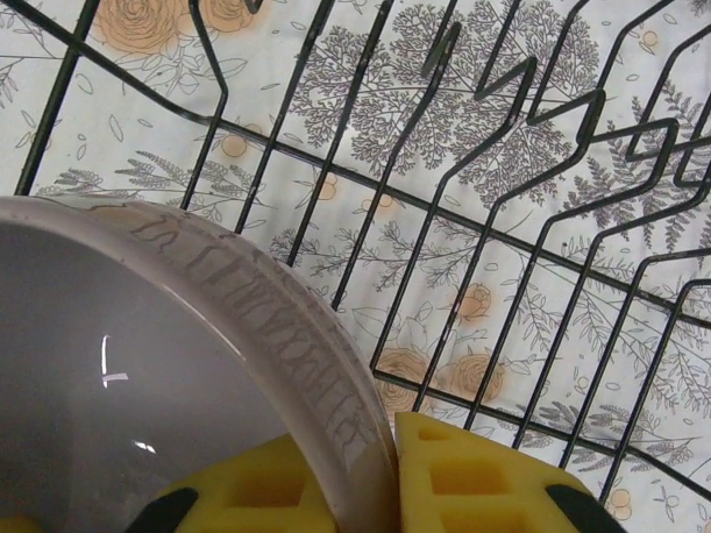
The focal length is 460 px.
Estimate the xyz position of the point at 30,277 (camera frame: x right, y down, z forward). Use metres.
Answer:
(-0.072, 0.002, 0.101)

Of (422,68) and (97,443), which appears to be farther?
(422,68)

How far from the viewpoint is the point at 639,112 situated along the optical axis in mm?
228

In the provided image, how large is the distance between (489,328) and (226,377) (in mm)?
156

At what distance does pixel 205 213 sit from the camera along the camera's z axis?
0.723 feet

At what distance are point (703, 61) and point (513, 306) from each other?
0.161 meters

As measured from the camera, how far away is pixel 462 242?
22.7cm

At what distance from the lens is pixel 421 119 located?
22.3cm

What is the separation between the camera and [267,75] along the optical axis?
21.8 cm

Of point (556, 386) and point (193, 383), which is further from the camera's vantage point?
point (556, 386)

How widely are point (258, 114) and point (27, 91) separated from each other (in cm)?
10.8

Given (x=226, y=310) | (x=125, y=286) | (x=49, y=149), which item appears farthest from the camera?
(x=49, y=149)

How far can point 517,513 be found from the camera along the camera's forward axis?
0.189ft

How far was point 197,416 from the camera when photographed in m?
0.117

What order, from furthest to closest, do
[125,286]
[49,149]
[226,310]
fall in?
1. [49,149]
2. [125,286]
3. [226,310]

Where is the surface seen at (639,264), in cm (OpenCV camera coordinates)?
(14.8, -0.1, 23.3)

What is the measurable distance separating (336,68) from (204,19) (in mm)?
67

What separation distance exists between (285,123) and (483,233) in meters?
0.111

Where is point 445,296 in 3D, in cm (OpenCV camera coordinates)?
(4.5, 1.5, 22.8)

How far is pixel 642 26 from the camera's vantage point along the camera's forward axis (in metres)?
0.226

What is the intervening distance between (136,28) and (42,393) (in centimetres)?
17.6

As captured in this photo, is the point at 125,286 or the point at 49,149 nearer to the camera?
the point at 125,286

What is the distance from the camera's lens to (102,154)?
21.6cm
